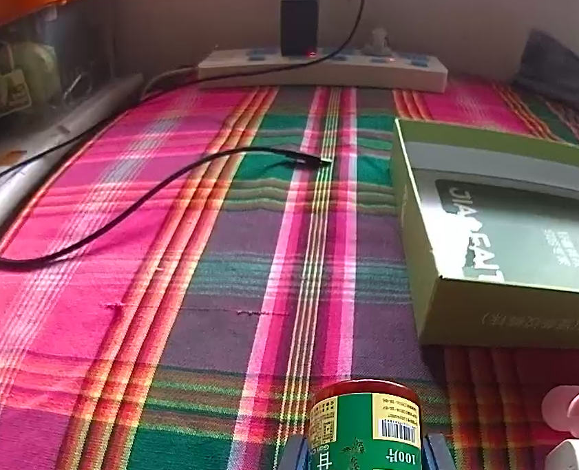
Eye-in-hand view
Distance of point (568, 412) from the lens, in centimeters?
Somewhere near 10.8 cm.
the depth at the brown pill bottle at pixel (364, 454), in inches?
Looks like 3.3 in.
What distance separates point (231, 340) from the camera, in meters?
That's 0.164 m.
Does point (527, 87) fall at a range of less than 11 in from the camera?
No.
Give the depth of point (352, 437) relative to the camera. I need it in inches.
Around 3.5 in.
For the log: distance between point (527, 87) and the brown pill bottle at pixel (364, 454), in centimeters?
Estimated: 53.5 cm.
